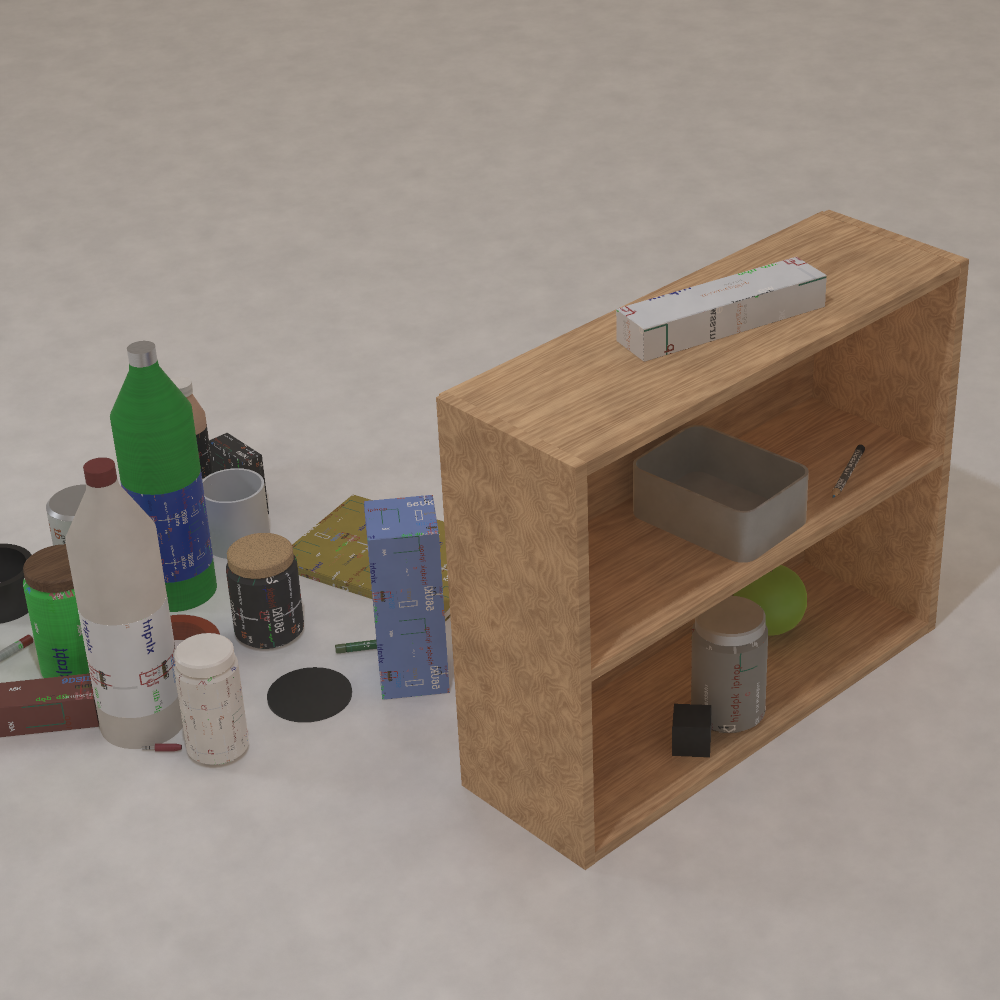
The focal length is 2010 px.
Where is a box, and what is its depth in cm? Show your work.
Position in the image: (407, 596)
Endpoints: (399, 498), (417, 695)
Size in the image = √((417 − 399)² + (695 − 498)²) = 198 px
Actual size ≈ 21.2 cm
Depth = focal length × actual size ÷ size in the image = 2010 × 21.2 ÷ 198 = 215.2 cm
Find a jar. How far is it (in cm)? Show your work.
Position in the image: (730, 663)
Endpoints: (691, 664), (766, 664)
Size in the image = 766 − 691 = 75 px
Actual size ≈ 7.3 cm
Depth = focal length × actual size ÷ size in the image = 2010 × 7.3 ÷ 75 = 195.6 cm
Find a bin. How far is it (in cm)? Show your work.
Position in the image: (724, 482)
Endpoints: (635, 459), (801, 526)
Size in the image = √((801 − 635)² + (526 − 459)²) = 179 px
Actual size ≈ 17.2 cm
Depth = focal length × actual size ÷ size in the image = 2010 × 17.2 ÷ 179 = 193.1 cm
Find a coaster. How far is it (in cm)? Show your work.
Position in the image: (309, 694)
Endpoints: (267, 695), (351, 695)
Size in the image = 351 − 267 = 84 px
Actual size ≈ 8.9 cm
Depth = focal length × actual size ÷ size in the image = 2010 × 8.9 ÷ 84 = 213.0 cm
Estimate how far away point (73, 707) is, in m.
2.060
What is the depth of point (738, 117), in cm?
342.0
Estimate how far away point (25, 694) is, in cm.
206.5
